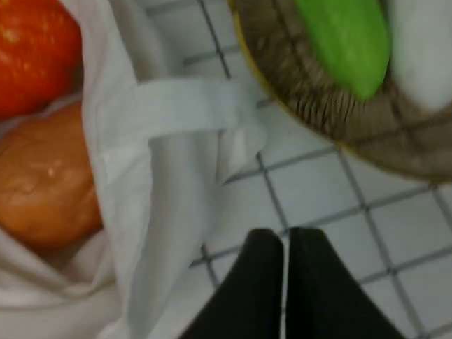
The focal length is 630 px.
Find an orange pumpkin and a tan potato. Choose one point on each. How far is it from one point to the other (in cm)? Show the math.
Orange pumpkin: at (8, 36), depth ≈ 29.4 cm
Tan potato: at (27, 182), depth ≈ 27.5 cm
Offset in the image plane ≈ 6.8 cm
Depth offset = 29.4 - 27.5 = 1.9 cm
Straight-line distance = √(offset in the image plane² + depth offset²) = √(6.8² + 1.9²) = 7.1 cm
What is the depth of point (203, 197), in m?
0.28
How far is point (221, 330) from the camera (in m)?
0.08
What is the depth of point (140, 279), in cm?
24.3
